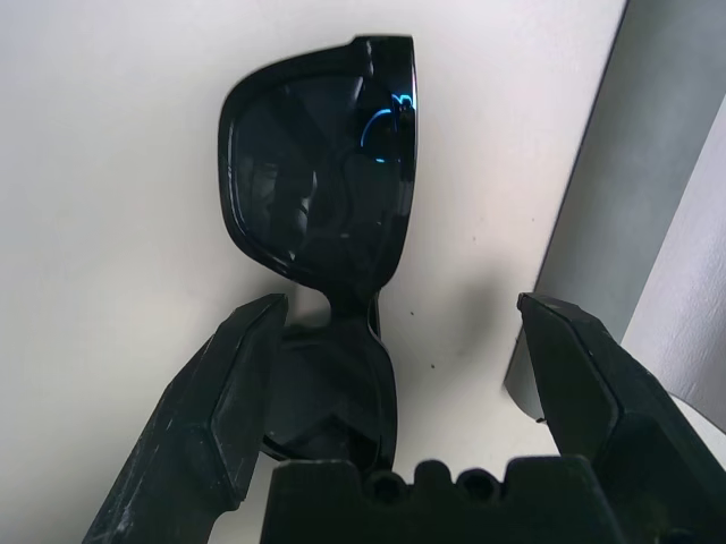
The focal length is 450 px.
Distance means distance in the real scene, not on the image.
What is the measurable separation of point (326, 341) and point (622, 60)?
12.3 centimetres

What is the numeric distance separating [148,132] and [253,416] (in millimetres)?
76

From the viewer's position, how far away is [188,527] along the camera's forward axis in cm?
7.6

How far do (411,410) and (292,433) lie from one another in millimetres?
49

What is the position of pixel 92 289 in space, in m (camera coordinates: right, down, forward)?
(-0.075, 0.006, 0.128)

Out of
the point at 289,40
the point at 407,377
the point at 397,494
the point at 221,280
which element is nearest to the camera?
the point at 397,494

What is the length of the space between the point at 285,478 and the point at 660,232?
5.24 inches

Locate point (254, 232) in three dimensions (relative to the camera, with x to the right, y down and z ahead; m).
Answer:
(-0.028, -0.010, 0.126)

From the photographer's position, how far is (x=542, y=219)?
15.5cm

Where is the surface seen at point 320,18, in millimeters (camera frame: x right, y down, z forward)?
(-9, -64, 115)

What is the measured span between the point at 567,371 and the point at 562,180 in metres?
0.078

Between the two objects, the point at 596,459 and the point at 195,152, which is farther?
the point at 195,152

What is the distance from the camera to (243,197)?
0.123m

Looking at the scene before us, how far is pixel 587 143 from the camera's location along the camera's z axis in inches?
5.76

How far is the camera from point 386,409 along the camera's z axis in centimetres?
14.5

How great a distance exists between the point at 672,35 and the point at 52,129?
16.6cm

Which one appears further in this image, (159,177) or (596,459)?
(159,177)

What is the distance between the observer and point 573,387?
94 millimetres

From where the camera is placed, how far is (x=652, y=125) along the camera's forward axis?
12.9 cm

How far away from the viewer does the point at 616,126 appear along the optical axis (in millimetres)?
136

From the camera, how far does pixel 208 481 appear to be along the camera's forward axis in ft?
0.267

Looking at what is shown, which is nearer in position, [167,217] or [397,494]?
[397,494]

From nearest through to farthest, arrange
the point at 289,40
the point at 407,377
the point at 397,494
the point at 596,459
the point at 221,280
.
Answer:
1. the point at 397,494
2. the point at 596,459
3. the point at 289,40
4. the point at 221,280
5. the point at 407,377
